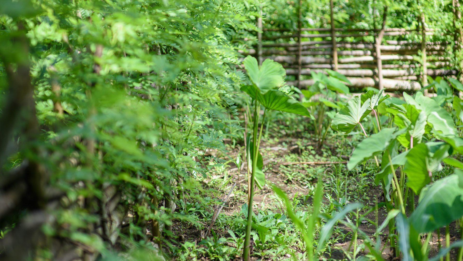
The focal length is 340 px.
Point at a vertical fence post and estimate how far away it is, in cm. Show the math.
Pixel: (423, 51)
Edge pixels: (422, 10), (425, 94)
Span in the image = sqrt((425 - 422)**2 + (94 - 10)**2) = 84 px
Actual span ~ 107.0 cm
Distance from the camera = focal length * actual span / span in the image = 340 * 107.0 / 84 = 433.1 cm
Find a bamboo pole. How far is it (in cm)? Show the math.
Pixel: (373, 83)
Edge pixels: (287, 81), (420, 85)
Span in the image = sqrt((420 - 287)**2 + (85 - 81)**2) = 133 px
Actual span ~ 179.5 cm
Distance from the camera = focal length * actual span / span in the image = 340 * 179.5 / 133 = 458.9 cm
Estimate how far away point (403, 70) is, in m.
4.66
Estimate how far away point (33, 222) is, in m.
1.17
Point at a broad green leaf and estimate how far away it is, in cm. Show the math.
Pixel: (277, 101)
Edge pixels: (241, 88), (310, 113)
Span in the image = sqrt((310 - 241)**2 + (113 - 88)**2) = 73 px
Actual span ~ 37.5 cm
Distance from the camera = focal length * actual span / span in the image = 340 * 37.5 / 73 = 174.7 cm
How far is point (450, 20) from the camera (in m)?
4.09
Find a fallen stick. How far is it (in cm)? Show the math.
Pixel: (314, 163)
Edge pixels: (281, 164), (347, 162)
Span in the image = sqrt((347 - 281)**2 + (164 - 162)**2) = 66 px
Actual span ~ 56.7 cm
Distance from the camera = focal length * actual span / span in the image = 340 * 56.7 / 66 = 292.1 cm
